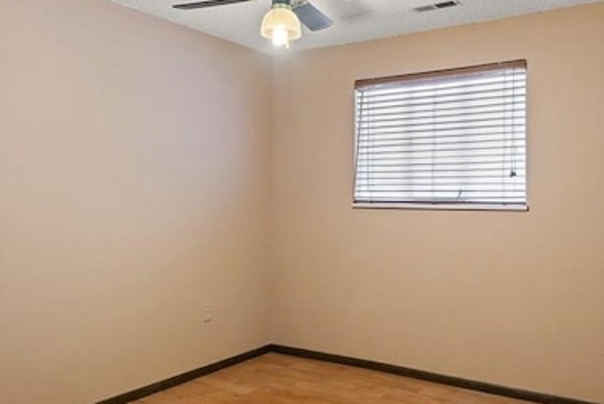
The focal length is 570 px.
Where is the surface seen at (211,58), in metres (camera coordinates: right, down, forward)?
(-0.65, -1.04, 4.16)

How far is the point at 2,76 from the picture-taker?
2.97 meters

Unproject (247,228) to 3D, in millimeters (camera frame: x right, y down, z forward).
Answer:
(-418, 206, 4514)

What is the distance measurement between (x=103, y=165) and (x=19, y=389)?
127 cm

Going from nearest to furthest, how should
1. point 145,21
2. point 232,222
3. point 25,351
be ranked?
point 25,351 < point 145,21 < point 232,222

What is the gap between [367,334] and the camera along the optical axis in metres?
4.22

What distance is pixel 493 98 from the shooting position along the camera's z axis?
3.68 meters

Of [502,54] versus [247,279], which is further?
[247,279]

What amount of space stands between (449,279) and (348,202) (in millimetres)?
961

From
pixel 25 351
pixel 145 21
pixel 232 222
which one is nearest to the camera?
pixel 25 351

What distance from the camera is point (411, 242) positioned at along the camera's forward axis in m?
4.01

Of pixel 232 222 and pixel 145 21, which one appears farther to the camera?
pixel 232 222

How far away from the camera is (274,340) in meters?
4.73

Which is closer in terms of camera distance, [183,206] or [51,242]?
[51,242]

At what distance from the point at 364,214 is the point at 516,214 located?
1119 mm

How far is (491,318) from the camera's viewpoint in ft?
12.0

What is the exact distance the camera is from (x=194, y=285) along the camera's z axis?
4043 mm

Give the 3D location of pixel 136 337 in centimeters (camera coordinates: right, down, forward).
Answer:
(-103, 84, 366)

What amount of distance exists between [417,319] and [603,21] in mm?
2228

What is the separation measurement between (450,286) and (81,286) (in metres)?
2.30

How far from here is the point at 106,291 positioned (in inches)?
137

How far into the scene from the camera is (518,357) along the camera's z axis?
11.7 ft

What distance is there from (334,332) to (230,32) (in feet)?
7.69
